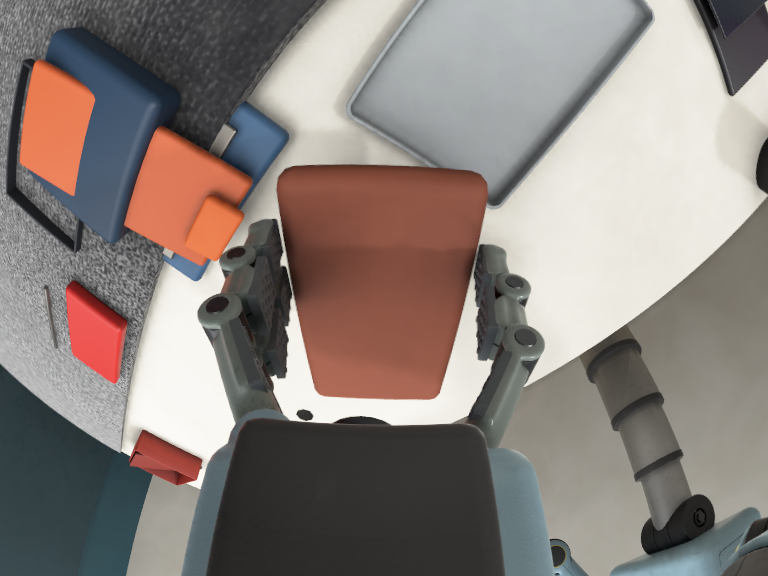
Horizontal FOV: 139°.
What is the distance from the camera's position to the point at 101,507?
0.691m

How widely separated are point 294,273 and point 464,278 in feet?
0.262

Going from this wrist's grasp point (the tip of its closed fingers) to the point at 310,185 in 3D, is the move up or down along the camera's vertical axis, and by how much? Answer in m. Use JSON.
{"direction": "up", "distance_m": 0.029}

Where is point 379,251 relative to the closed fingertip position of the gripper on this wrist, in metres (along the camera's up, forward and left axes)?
(0.005, -0.009, 0.000)

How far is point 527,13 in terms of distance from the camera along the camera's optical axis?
0.410ft

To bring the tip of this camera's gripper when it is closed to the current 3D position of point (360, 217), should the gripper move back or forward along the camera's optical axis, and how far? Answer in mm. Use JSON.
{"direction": "back", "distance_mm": 19}

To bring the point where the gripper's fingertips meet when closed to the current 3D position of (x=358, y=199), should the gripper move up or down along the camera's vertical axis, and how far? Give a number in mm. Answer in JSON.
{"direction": "up", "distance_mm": 24}

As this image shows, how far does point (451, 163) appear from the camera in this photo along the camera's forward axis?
0.193 meters

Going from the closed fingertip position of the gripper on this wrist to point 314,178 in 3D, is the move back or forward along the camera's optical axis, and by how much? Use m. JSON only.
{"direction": "back", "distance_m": 0.028}

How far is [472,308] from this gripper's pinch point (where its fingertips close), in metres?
0.157

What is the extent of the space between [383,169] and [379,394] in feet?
0.484

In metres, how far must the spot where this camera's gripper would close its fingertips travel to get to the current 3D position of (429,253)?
0.024

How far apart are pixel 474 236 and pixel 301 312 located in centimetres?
9.4

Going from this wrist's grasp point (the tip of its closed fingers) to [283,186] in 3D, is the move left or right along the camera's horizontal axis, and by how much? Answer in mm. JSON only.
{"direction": "left", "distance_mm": 38}

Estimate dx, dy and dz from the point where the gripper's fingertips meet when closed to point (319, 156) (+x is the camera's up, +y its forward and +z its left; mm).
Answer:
(76, 49, 41)

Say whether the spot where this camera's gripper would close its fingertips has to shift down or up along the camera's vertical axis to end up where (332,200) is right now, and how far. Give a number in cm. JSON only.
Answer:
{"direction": "up", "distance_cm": 2.4}

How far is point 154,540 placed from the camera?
1.106 meters

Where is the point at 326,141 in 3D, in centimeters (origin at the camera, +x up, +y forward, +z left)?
(9.4, 18.8, 3.7)

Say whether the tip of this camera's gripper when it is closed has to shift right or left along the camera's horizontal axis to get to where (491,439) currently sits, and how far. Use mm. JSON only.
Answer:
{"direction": "right", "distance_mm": 30}

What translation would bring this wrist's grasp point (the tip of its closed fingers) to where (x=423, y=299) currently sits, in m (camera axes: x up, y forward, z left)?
(-0.017, 0.008, -0.021)
